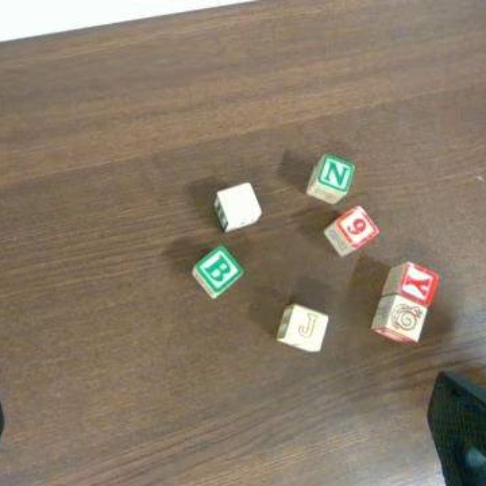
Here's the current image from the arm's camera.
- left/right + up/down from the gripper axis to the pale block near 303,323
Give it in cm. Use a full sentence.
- It's 6.8 centimeters to the right and 14.4 centimeters down in the gripper's frame.
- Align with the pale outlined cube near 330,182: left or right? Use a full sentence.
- The lateral correction needed for the pale outlined cube near 330,182 is to the right.
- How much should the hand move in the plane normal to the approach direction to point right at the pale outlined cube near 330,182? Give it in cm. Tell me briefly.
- Shift 9.9 centimeters to the right and 5.2 centimeters down.
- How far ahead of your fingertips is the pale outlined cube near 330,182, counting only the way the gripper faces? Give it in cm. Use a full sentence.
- The pale outlined cube near 330,182 lies ahead of the gripper tips, along the gripper axis, by 30.6 centimeters.
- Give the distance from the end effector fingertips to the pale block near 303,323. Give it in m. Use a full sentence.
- The pale block near 303,323 lies roughly 0.274 meters from the fingertips.
